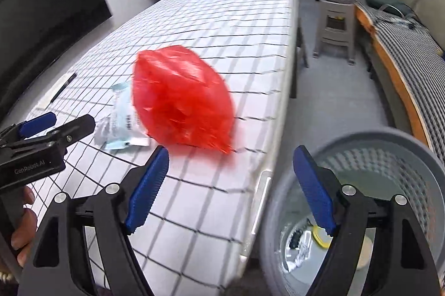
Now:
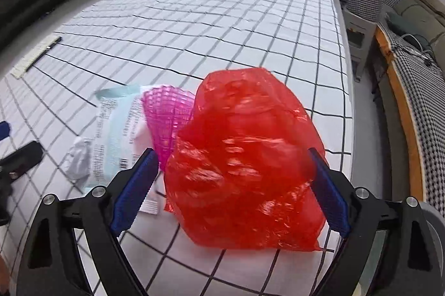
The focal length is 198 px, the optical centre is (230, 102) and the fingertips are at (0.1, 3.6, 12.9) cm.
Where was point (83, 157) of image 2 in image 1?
[105, 125]
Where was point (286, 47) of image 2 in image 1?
[240, 39]
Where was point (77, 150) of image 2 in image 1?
[101, 122]
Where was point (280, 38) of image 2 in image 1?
[236, 35]
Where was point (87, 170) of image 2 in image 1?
[108, 134]
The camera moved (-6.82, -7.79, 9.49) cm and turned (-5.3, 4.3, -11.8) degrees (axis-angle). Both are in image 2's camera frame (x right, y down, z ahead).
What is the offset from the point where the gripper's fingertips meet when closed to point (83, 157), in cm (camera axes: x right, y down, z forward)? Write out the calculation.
Match in image 1: (105, 125)
Lens distortion: too large to triangulate
Estimated depth ≈ 13.8 cm
Right of the camera ≈ -13.4 cm
Down from the camera ≈ 5.0 cm
Offset = (right, down, depth) - fingertips = (-13.4, 5.0, 13.8) - (0.1, 3.6, 12.9) = (-13.5, 1.4, 0.9) cm
Between the fingers? no
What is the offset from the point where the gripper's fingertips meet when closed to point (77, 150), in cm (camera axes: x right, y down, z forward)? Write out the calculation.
Match in image 1: (101, 122)
Lens distortion: too large to triangulate
Estimated depth ≈ 13.6 cm
Right of the camera ≈ -13.9 cm
Down from the camera ≈ 4.3 cm
Offset = (right, down, depth) - fingertips = (-13.9, 4.3, 13.6) - (0.1, 3.6, 12.9) = (-14.0, 0.7, 0.7) cm
Between the fingers? no
